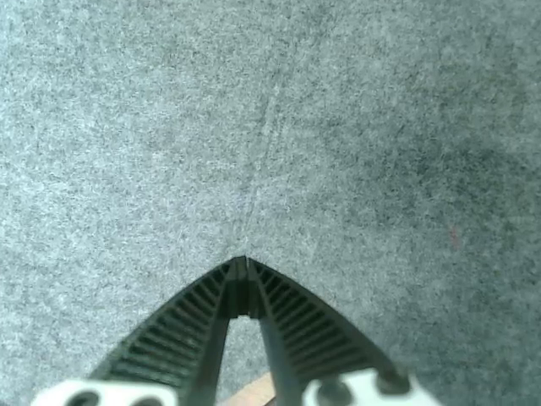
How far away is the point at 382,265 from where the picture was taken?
0.767 feet

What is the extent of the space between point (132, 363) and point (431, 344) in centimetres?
20.4

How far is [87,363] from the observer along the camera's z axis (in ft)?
0.837

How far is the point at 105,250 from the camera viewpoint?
0.250 metres

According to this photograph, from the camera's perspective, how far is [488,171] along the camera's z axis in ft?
0.738

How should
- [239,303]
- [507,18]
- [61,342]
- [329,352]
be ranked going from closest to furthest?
[329,352]
[239,303]
[507,18]
[61,342]

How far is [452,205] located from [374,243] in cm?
5.1

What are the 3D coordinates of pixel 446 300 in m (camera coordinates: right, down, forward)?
(0.108, 0.059, 0.232)

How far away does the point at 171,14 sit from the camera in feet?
0.772

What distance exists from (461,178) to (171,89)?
7.24 inches

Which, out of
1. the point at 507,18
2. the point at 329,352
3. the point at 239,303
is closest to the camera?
the point at 329,352

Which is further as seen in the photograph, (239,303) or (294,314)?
(239,303)

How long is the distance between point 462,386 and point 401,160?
14.4 cm

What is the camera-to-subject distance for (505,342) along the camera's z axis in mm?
231

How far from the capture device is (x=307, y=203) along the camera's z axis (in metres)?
0.235

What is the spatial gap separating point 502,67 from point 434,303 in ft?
0.471

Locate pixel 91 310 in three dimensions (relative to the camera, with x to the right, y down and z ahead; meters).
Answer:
(-0.117, 0.071, 0.253)

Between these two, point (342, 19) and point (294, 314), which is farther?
point (342, 19)

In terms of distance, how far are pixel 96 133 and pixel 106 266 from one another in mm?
86

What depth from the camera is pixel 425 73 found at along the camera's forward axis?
0.735ft

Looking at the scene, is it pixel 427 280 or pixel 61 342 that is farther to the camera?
pixel 61 342

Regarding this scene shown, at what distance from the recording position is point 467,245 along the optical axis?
0.229 meters

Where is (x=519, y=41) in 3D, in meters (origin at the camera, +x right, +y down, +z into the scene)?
(0.144, -0.093, 0.219)
